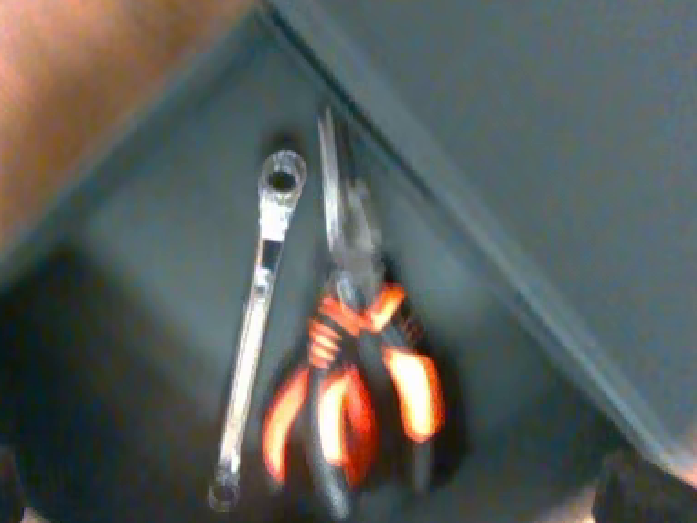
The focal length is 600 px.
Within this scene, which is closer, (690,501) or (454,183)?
(690,501)

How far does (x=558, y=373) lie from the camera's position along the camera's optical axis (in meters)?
0.28

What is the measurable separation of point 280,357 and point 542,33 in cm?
17.0

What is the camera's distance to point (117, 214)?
256mm

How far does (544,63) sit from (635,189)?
53mm

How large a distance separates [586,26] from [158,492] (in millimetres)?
263

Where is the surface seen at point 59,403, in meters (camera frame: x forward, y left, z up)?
(0.254, 0.128, -0.063)

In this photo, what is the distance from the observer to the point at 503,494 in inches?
9.40

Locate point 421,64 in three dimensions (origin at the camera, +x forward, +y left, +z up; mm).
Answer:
(180, -22, 59)

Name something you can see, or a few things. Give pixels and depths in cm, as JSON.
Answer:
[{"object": "lid", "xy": [606, 138], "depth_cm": 20.4}, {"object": "pliers", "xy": [350, 375], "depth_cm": 26.1}, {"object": "wrench", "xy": [255, 331], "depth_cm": 26.7}, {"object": "container", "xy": [139, 331], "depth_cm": 26.8}]

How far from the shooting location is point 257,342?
268 millimetres

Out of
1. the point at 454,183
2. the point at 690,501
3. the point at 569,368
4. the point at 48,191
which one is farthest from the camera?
the point at 48,191

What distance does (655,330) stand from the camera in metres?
0.20

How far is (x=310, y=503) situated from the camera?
0.29 meters

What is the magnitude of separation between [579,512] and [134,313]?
197 mm

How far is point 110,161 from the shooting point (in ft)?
0.63

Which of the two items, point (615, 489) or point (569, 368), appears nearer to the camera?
point (615, 489)

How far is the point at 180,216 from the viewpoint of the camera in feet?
0.84
